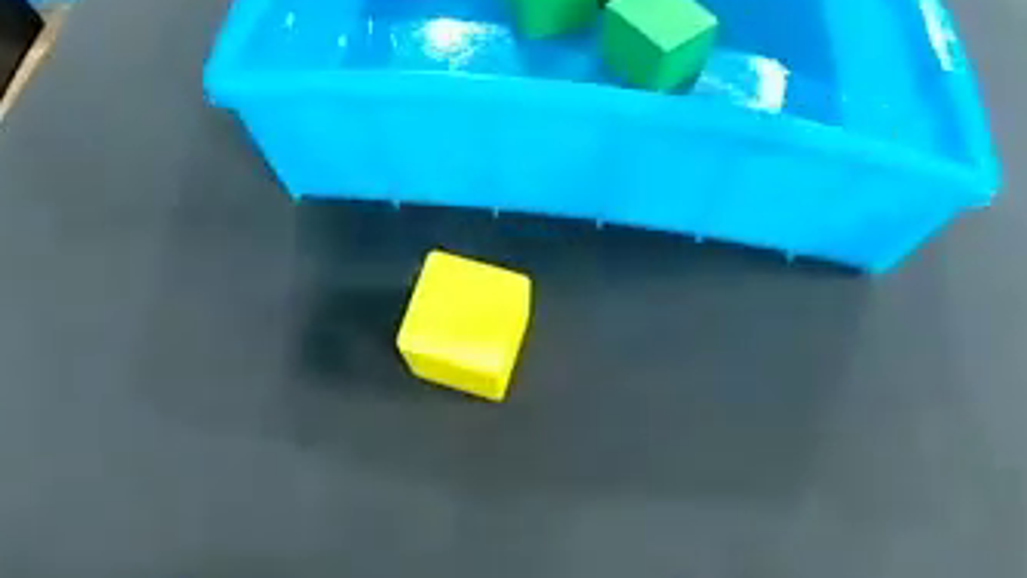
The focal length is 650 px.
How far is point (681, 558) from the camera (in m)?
0.182
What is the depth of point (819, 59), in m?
0.217
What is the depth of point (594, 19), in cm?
23.2
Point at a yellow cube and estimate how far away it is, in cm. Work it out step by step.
Position in the image: (465, 321)
Edges: (409, 307), (521, 341)
Size in pixels = √((521 - 409)² + (341 - 307)²) = 117 px
Actual size ≈ 3.2 cm
Depth = focal length × actual size / size in pixels = 650 × 3.2 / 117 = 17.8 cm
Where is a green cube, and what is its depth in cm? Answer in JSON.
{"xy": [656, 38], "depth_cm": 19.1}
